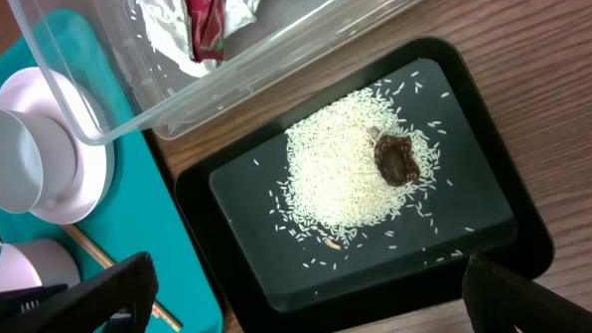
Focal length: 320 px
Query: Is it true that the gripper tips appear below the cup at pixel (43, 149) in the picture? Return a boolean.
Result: true
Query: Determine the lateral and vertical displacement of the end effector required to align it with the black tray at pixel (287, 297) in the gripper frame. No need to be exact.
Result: left: 22 millimeters, down: 203 millimeters
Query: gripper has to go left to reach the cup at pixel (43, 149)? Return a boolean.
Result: true
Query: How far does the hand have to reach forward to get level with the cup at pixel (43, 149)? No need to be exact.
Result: 242 millimeters
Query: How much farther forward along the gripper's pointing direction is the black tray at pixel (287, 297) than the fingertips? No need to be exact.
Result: 168 millimeters
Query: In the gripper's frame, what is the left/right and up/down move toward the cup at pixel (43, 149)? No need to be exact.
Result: left: 288 millimeters, down: 69 millimeters
